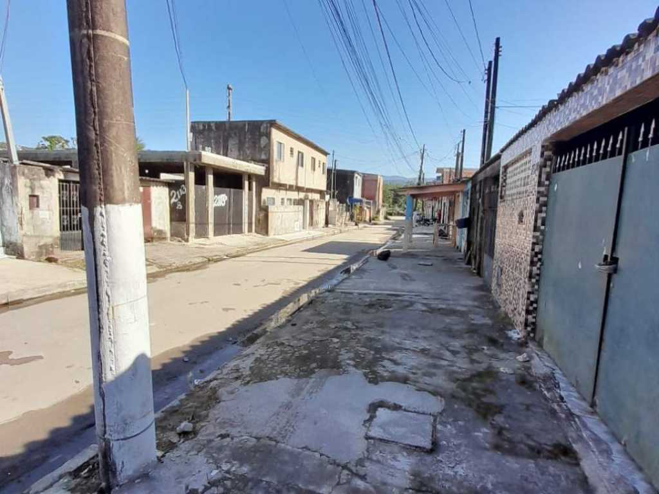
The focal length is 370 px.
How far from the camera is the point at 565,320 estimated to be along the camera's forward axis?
4.05 meters

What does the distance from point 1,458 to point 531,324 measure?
5.82m

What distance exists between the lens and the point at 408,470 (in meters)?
2.52

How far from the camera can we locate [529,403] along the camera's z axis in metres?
3.45

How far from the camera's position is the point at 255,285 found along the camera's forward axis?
9.55 meters

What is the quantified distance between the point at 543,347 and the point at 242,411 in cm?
379

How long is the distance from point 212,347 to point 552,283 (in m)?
4.58

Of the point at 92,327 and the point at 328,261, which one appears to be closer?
the point at 92,327

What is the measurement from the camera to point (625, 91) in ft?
8.95

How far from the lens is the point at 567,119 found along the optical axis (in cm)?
400

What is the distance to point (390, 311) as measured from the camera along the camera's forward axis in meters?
6.51

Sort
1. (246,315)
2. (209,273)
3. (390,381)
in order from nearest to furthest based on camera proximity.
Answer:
(390,381)
(246,315)
(209,273)

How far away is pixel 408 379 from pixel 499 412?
0.90 m

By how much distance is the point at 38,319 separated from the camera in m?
6.35

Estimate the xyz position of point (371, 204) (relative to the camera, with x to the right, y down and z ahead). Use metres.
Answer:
(5.73, -5.90, 51.28)

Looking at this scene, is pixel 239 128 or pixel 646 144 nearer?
pixel 646 144

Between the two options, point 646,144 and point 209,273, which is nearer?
point 646,144

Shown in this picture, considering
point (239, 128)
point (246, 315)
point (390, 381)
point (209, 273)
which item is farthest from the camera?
point (239, 128)

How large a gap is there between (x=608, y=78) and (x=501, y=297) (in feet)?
14.7

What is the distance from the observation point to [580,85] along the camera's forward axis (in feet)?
11.8

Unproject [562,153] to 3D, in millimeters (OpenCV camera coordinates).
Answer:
(2963, -1192, 4734)

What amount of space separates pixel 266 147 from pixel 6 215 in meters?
15.6

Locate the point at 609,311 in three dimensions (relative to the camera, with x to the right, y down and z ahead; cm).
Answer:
(234, 54, 311)
